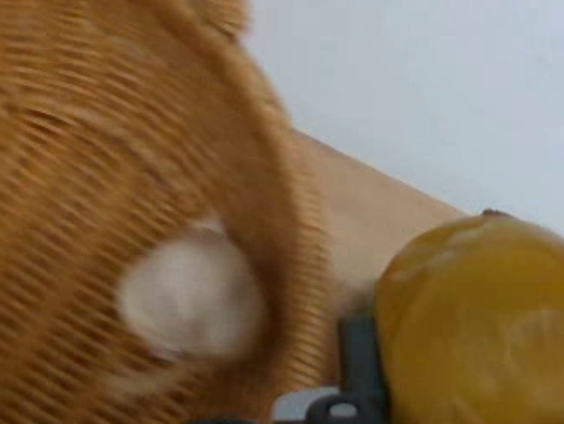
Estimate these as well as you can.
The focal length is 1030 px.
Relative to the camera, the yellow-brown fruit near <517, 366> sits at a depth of 0.156 metres.
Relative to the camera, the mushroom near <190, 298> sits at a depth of 0.321 metres.
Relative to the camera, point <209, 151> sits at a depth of 0.361 metres.
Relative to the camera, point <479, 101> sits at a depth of 0.380 metres.
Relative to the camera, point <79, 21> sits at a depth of 0.381 metres.
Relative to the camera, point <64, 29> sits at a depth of 0.384 metres.
